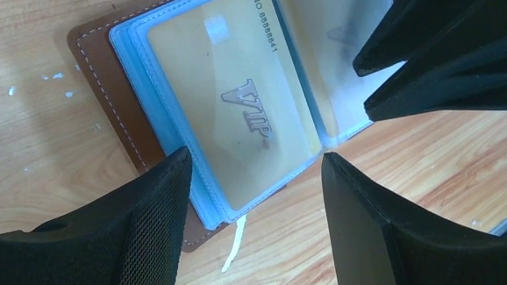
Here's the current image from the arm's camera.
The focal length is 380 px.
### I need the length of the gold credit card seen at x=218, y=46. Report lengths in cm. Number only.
8.3

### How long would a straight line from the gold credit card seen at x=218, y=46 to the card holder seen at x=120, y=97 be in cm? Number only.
4.3

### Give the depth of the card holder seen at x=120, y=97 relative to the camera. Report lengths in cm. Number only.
14.5

